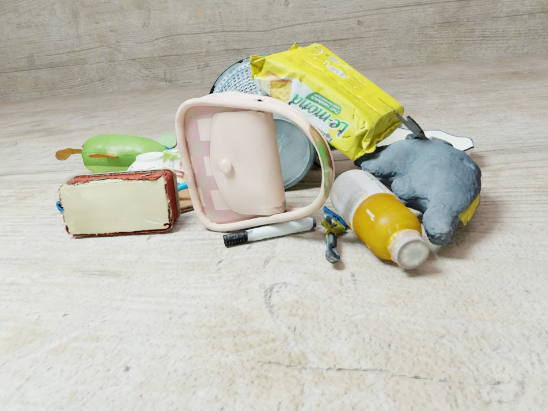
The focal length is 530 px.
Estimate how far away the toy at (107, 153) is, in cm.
113.6
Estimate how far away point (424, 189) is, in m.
0.70
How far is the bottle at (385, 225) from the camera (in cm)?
64.2
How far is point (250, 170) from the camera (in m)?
0.66
